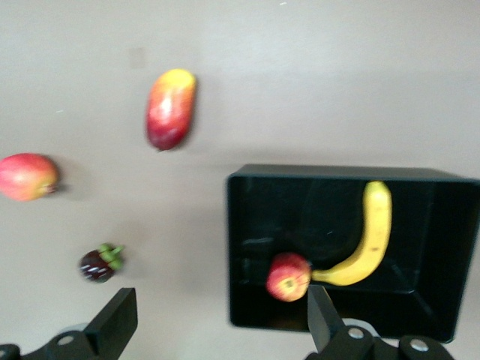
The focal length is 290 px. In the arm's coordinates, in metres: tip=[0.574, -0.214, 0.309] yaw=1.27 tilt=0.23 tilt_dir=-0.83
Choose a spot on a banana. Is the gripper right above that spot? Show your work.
Banana: at (362, 262)
Going straight down, the gripper lands at: (258, 166)
Gap right in the image ≈ 0.162 m
Gap up in the image ≈ -0.142 m
Image right, in the arm's axes = (cos(yaw), sin(yaw)) = (cos(1.27), sin(1.27)) = (0.296, 0.955)
Image up, in the arm's axes = (-sin(yaw), cos(yaw)) = (-0.955, 0.296)
Move = gap right × image right + gap up × image up = 0.162 × (0.296, 0.955) + (-0.142) × (-0.955, 0.296) = (0.184, 0.113) m
Goal = tip + move = (0.574, -0.214) + (0.184, 0.113) = (0.758, -0.101) m
Distance to move = √(0.184² + 0.113²) = 0.216 m
Lined up (within 0.02 m)? 0.216 ≥ 0.02, so no
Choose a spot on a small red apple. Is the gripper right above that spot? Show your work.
Small red apple: at (290, 271)
Going straight down, the gripper lands at: (258, 166)
Gap right in the image ≈ 0.052 m
Gap up in the image ≈ -0.151 m
Image right, in the arm's axes = (cos(yaw), sin(yaw)) = (cos(1.27), sin(1.27)) = (0.296, 0.955)
Image up, in the arm's axes = (-sin(yaw), cos(yaw)) = (-0.955, 0.296)
Move = gap right × image right + gap up × image up = 0.052 × (0.296, 0.955) + (-0.151) × (-0.955, 0.296) = (0.160, 0.005) m
Goal = tip + move = (0.574, -0.214) + (0.160, 0.005) = (0.734, -0.209) m
Distance to move = √(0.160² + 0.005²) = 0.160 m
Lined up (within 0.02 m)? 0.160 ≥ 0.02, so no
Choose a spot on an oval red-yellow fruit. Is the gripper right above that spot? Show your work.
Oval red-yellow fruit: at (172, 93)
Going straight down, the gripper lands at: (258, 166)
Gap right in the image ≈ -0.114 m
Gap up in the image ≈ 0.114 m
Image right, in the arm's axes = (cos(yaw), sin(yaw)) = (cos(1.27), sin(1.27)) = (0.296, 0.955)
Image up, in the arm's axes = (-sin(yaw), cos(yaw)) = (-0.955, 0.296)
Move = gap right × image right + gap up × image up = -0.114 × (0.296, 0.955) + 0.114 × (-0.955, 0.296) = (-0.143, -0.075) m
Goal = tip + move = (0.574, -0.214) + (-0.143, -0.075) = (0.431, -0.289) m
Distance to move = √((-0.143)² + (-0.075)²) = 0.161 m
Lined up (within 0.02 m)? 0.161 ≥ 0.02, so no
